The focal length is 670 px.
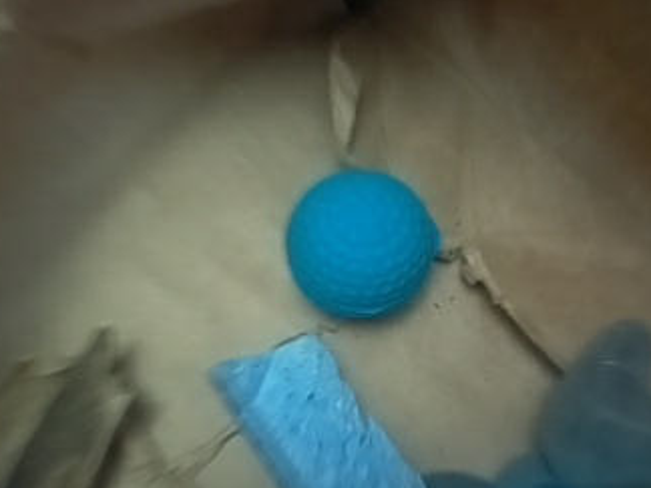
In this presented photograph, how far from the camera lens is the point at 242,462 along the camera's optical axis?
0.18 metres

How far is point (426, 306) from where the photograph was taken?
0.20m

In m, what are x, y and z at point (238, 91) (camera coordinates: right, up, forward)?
(-0.026, 0.047, 0.205)

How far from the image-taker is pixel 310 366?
17.1 cm

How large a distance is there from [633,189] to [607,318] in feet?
0.14

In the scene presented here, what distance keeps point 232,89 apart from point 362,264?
0.07 meters

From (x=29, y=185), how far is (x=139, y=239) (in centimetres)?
3.4

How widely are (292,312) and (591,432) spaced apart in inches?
3.25

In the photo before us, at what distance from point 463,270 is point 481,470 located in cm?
5.7

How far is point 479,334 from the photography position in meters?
0.20

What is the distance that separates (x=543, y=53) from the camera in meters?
0.21

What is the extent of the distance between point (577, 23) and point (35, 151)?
0.15 meters

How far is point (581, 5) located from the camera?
19.3cm

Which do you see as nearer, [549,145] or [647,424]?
[647,424]

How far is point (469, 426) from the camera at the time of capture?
7.38 inches

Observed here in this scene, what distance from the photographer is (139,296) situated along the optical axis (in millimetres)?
186

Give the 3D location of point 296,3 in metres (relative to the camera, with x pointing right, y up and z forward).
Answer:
(-0.009, 0.073, 0.209)

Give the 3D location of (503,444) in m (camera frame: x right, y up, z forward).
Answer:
(0.050, -0.056, 0.187)

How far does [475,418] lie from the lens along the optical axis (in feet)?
0.62
